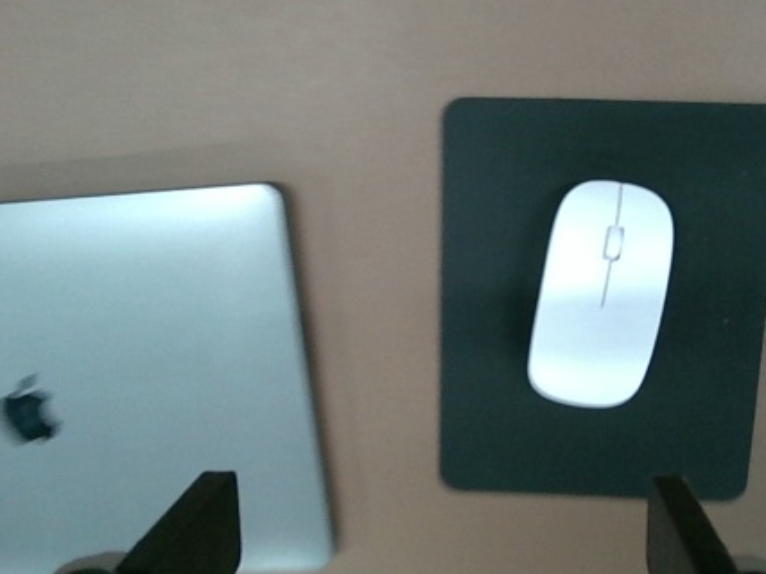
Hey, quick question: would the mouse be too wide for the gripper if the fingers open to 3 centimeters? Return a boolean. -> true
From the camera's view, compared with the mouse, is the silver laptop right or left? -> left
